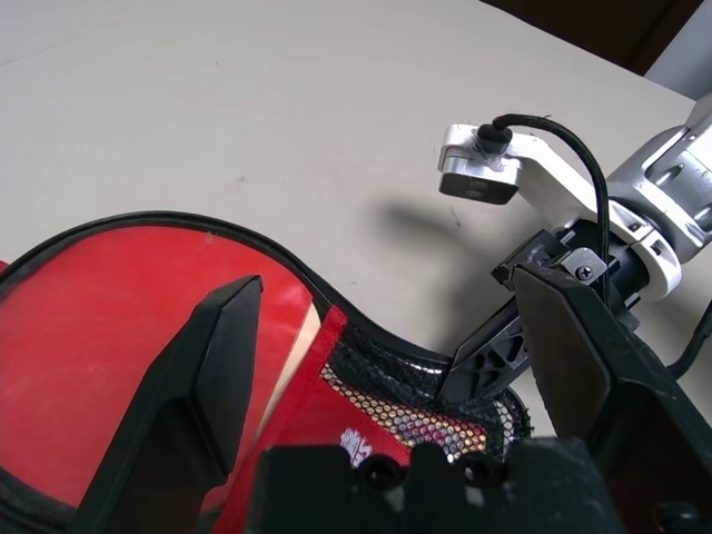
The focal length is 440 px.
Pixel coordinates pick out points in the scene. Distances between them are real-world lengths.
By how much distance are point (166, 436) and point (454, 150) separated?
212 mm

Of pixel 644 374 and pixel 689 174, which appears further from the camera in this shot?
pixel 689 174

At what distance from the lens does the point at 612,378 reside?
7.5 centimetres

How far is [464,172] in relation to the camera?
23.9 cm

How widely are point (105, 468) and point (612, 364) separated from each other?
84mm

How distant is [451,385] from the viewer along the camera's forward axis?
228 mm

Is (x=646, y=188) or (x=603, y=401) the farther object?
(x=646, y=188)

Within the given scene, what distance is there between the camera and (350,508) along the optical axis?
55 mm

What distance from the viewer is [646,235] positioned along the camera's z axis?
22.7 centimetres

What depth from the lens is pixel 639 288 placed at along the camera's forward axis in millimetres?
238

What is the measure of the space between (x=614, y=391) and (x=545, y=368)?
0.028 meters

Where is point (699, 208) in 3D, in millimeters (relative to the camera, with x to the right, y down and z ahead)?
(184, -33, 234)

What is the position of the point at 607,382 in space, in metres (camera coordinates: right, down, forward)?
(0.043, 0.019, 0.075)

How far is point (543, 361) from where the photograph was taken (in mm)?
104

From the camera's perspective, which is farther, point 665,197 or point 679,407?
point 665,197

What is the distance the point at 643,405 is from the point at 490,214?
0.981 feet

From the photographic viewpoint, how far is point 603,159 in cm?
44.5
